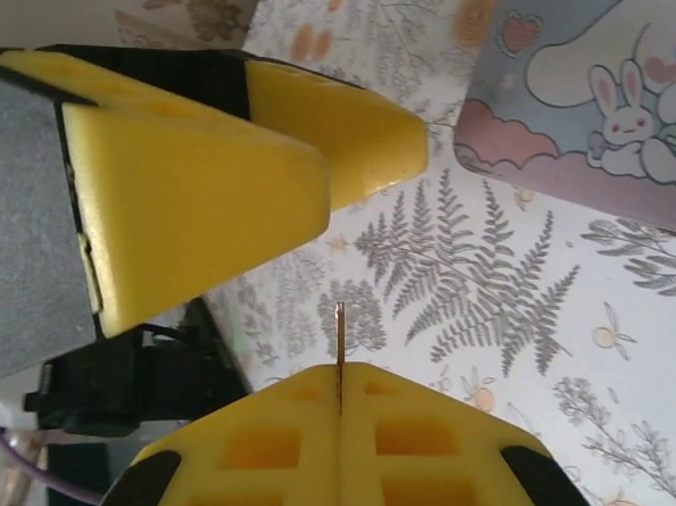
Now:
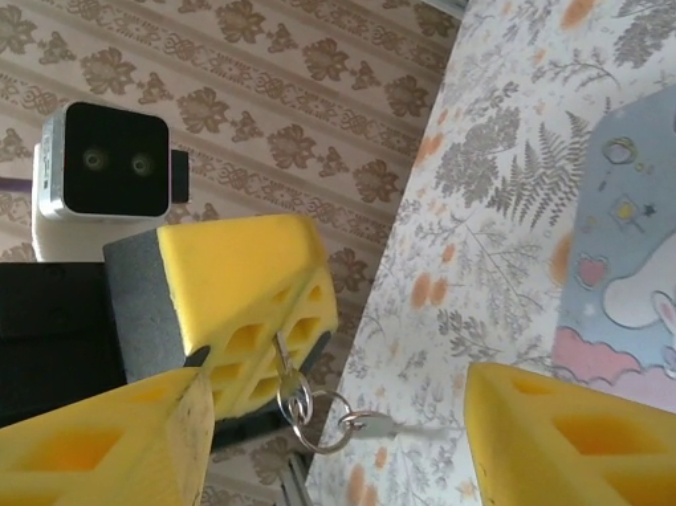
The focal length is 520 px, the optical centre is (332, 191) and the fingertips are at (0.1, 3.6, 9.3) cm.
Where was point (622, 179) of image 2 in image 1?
out of view
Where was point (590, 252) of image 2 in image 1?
[521, 9]
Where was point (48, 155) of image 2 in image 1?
out of view
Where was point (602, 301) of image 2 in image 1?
[525, 72]
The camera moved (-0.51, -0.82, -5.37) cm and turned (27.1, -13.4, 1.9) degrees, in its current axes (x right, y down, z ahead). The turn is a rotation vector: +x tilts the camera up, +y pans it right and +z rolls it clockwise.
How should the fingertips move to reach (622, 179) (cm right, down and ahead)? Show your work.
Same point in image 1: out of view, so can't triangulate
Depth by eye ≈ 22.0 cm
Right of the camera = (x − centre x) × depth ÷ focal length = (622 − 332) × 22.0 ÷ 520 = 12.3 cm
Down from the camera = (y − centre y) × depth ÷ focal length = (179 − 191) × 22.0 ÷ 520 = -0.5 cm
From the fingertips = (right, down, depth) − fingertips = (12.3, -0.5, 22.0) − (0.1, 3.6, 9.3) = (12.2, -4.1, 12.7) cm
If I closed now, would that point be between the fingertips? no
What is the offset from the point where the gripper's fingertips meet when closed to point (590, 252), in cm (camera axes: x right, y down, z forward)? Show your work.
Same point in image 1: (521, 9)
Lens distortion: small
Without the rotation = (521, 9) rotated by (-27.1, 13.4, -1.9) degrees = (658, 249)
Disparity in x = 658 − 590 = 68 px
Pixels from centre = 658 − 332 = 326 px
Depth = (focal length × move right − pixels from centre × move ahead) ÷ disparity = (520 × (-0.51) − 326 × (-5.37)) ÷ 68 = (-265.2 − (-1750.62)) ÷ 68 = 1485.42 ÷ 68 = 21.8 cm
Right of the camera = (x − centre x) × depth ÷ focal length = (590 − 332) × 21.8 ÷ 520 = 10.8 cm
Down from the camera = (y − centre y) × depth ÷ focal length = (252 − 191) × 21.8 ÷ 520 = 2.6 cm
From the fingertips = (right, down, depth) − fingertips = (10.8, 2.6, 21.8) − (0.1, 3.6, 9.3) = (10.7, -1.0, 12.5) cm
If I closed now, would that point be between the fingertips? no
